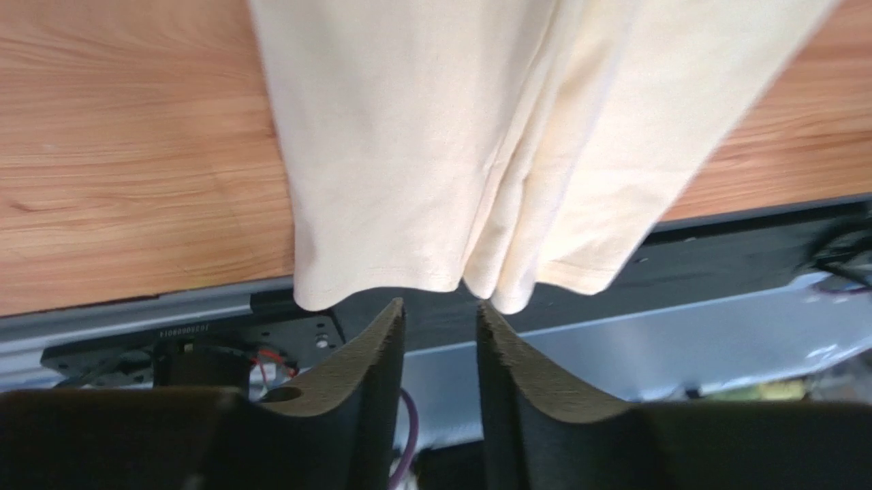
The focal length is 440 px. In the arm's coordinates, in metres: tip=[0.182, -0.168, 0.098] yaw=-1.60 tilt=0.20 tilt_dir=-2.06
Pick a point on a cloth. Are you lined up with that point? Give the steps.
Cloth: pixel (501, 126)
Going straight down, the gripper lands at: (404, 121)
Gap right in the image ≈ 0.046 m
Gap up in the image ≈ -0.010 m
Image right, in the arm's axes = (cos(yaw), sin(yaw)) = (cos(-1.60), sin(-1.60)) = (-0.029, -1.000)
Image up, in the arm's axes = (-sin(yaw), cos(yaw)) = (1.000, -0.029)
Move = gap right × image right + gap up × image up = 0.046 × (-0.029, -1.000) + (-0.010) × (1.000, -0.029) = (-0.011, -0.046) m
Goal = tip + move = (0.182, -0.168) + (-0.011, -0.046) = (0.171, -0.214) m
Distance to move = √((-0.011)² + (-0.046)²) = 0.047 m
Lined up (within 0.02 m)? 0.047 ≥ 0.02, so no
